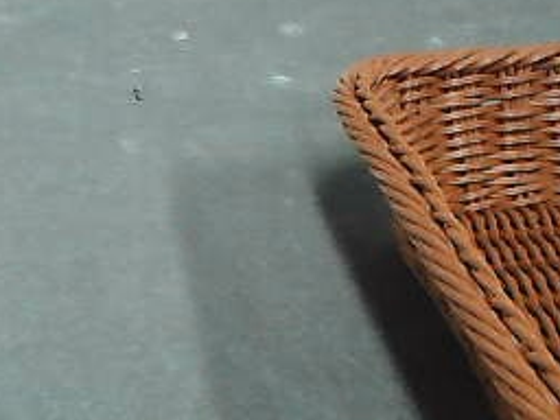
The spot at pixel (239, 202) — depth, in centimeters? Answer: The spot at pixel (239, 202) sits about 41 centimeters away.
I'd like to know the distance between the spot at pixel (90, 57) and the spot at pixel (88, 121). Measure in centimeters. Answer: About 8 centimeters apart.
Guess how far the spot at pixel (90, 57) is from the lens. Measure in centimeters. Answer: It's roughly 54 centimeters from the lens.
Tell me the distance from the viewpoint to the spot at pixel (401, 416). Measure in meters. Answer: Maybe 0.31 meters.
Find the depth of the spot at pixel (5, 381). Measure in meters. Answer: It's about 0.31 meters away.
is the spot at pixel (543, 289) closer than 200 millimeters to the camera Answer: Nope.
